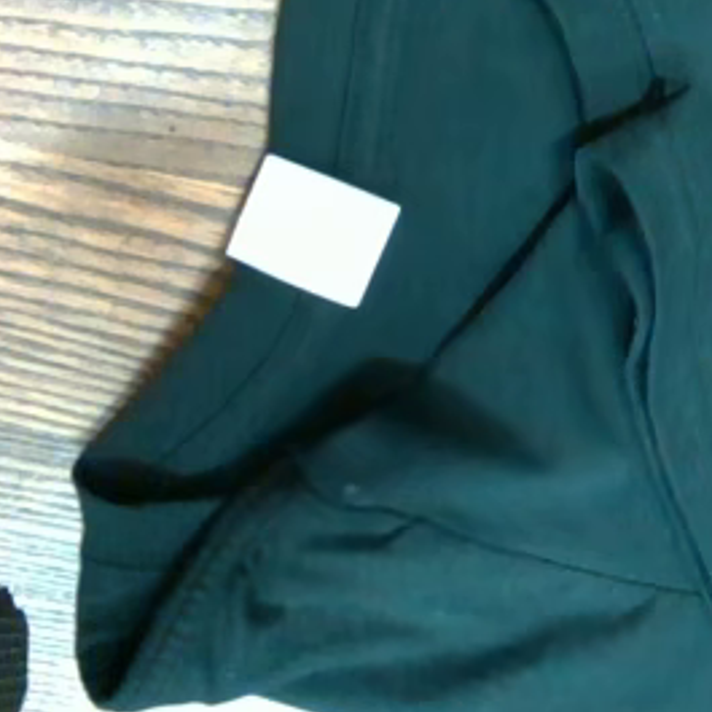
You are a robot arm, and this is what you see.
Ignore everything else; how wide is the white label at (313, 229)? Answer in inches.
1.4 inches.
